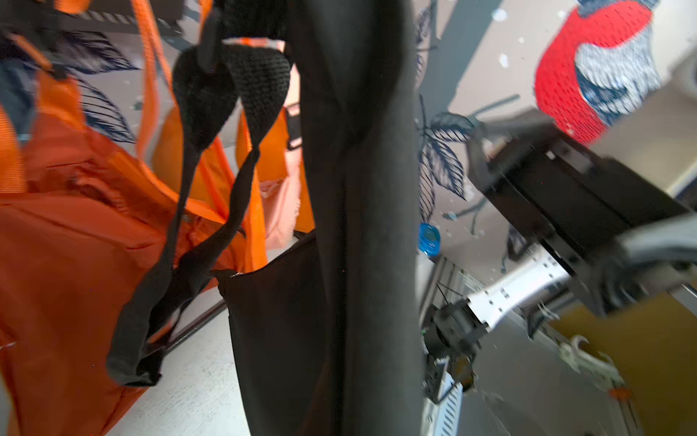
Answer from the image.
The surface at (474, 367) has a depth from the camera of 0.58 metres.
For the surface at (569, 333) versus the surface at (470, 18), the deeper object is the surface at (569, 333).
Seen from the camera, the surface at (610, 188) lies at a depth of 0.16 metres.
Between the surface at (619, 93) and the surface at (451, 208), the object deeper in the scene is the surface at (451, 208).
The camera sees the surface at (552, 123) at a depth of 0.17 metres.
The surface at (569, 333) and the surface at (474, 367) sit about 0.37 metres from each other.
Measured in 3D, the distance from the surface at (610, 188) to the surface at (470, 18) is 0.51 metres.
